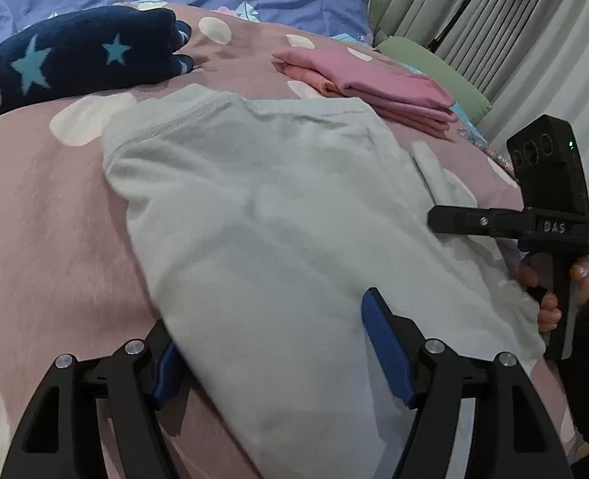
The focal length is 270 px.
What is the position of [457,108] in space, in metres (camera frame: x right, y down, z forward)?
(0.538, -0.416, 0.691)

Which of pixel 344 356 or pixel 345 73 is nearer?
pixel 344 356

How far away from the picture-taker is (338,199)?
0.140 m

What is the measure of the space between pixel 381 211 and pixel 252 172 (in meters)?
0.075

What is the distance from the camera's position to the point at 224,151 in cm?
12.3

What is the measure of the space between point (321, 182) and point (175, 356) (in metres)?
0.110

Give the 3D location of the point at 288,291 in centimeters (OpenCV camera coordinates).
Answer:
(-0.2, 1.9, 9.8)

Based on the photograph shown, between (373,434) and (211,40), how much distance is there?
0.497 metres

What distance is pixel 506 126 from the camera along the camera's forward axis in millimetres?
779

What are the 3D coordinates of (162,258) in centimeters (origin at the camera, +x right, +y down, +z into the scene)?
(-4.4, 0.7, 8.3)

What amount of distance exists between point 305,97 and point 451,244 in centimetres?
16.7

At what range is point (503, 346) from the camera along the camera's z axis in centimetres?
12.5

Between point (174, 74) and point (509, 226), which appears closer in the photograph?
point (509, 226)

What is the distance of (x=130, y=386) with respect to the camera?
54mm

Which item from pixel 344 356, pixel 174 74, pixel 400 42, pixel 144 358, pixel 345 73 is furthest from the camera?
pixel 400 42

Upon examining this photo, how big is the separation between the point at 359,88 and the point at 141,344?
0.872ft

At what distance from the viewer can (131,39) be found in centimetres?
13.7

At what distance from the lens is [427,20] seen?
0.843 m

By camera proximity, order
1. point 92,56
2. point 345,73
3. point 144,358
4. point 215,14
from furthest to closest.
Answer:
1. point 215,14
2. point 345,73
3. point 92,56
4. point 144,358

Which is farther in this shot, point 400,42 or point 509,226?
point 400,42

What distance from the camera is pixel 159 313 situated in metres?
0.087

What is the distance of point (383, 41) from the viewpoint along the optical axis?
0.960m

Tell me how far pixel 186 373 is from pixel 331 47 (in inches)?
26.01
